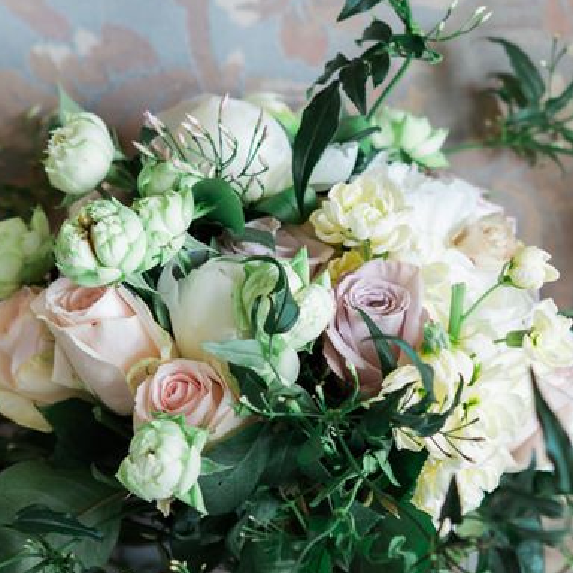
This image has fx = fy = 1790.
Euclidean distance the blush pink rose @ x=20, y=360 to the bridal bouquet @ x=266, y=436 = 0.117 meters
